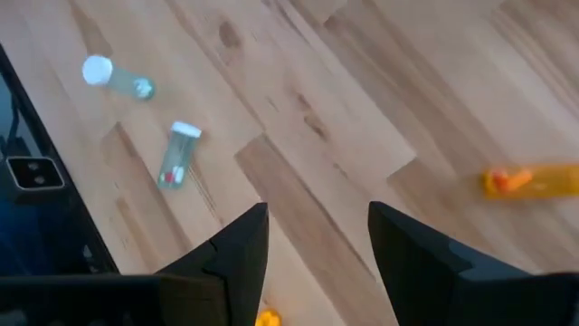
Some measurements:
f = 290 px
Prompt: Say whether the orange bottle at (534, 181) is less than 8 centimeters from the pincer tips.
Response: No.

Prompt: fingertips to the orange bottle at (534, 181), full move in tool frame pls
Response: Right by 16.7 centimeters, down by 3.3 centimeters, forward by 10.2 centimeters.

